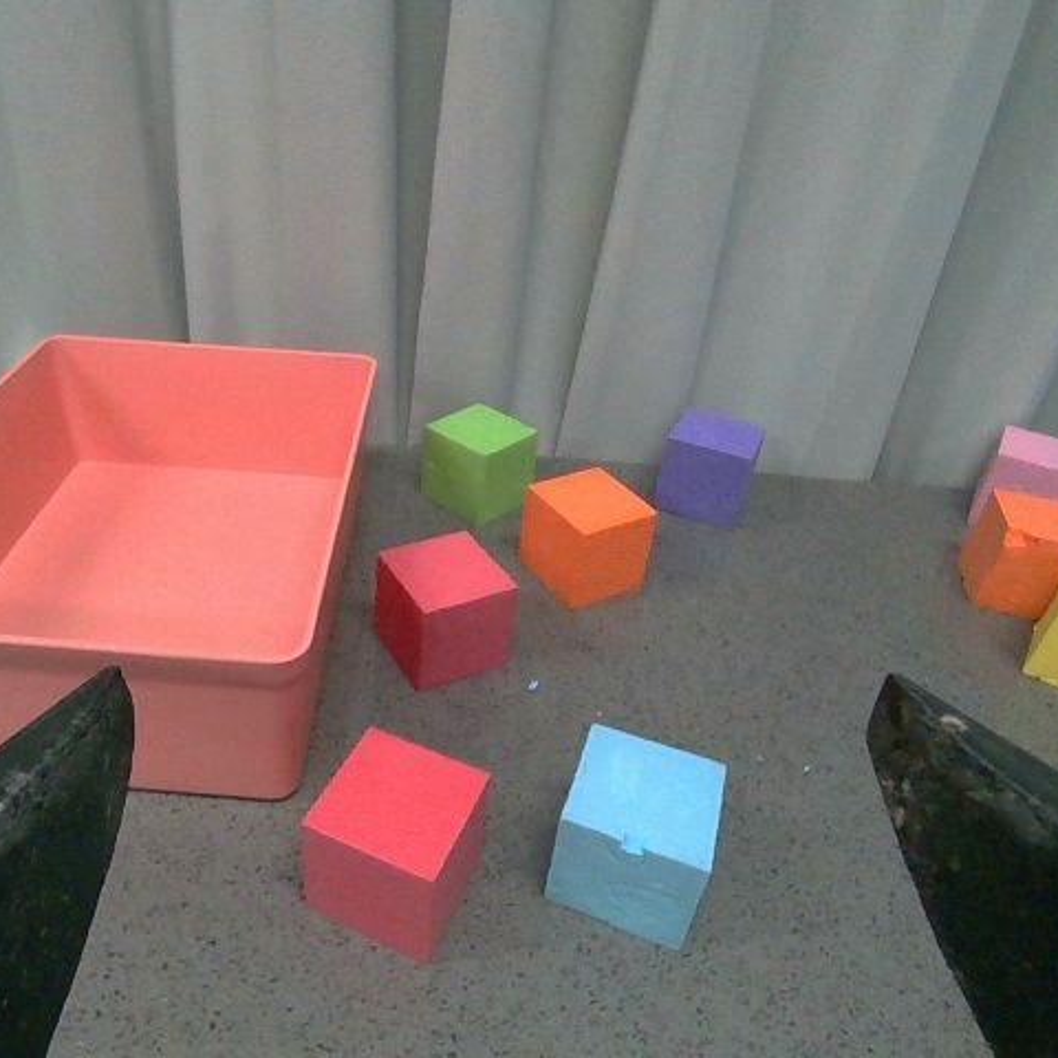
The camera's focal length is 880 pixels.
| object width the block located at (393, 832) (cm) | 7.4 |
